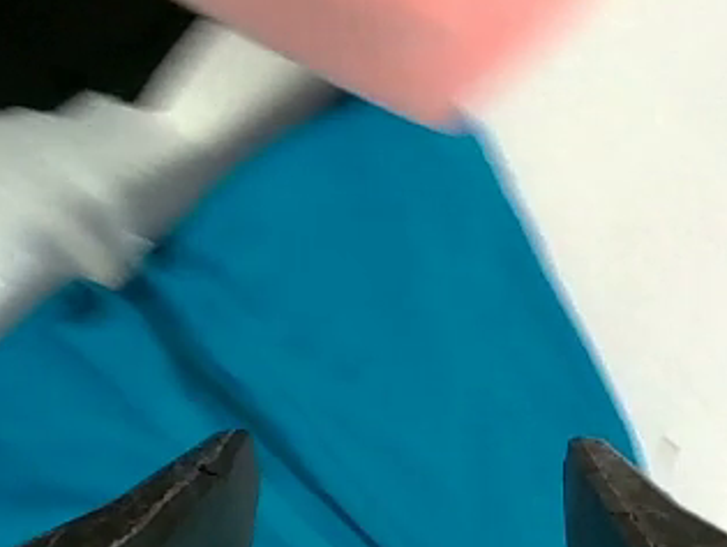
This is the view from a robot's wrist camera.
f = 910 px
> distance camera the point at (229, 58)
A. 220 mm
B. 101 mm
A. 220 mm
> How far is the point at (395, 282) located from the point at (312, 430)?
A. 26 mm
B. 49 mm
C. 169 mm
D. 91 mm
B. 49 mm
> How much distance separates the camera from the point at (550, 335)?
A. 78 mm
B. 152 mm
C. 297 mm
C. 297 mm
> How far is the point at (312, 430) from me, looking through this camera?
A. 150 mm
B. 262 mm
B. 262 mm
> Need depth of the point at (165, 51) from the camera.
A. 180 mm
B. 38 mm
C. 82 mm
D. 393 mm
A. 180 mm
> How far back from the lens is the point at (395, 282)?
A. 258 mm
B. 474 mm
A. 258 mm
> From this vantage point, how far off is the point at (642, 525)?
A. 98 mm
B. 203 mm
A. 98 mm
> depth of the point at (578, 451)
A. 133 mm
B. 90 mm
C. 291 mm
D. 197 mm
A. 133 mm
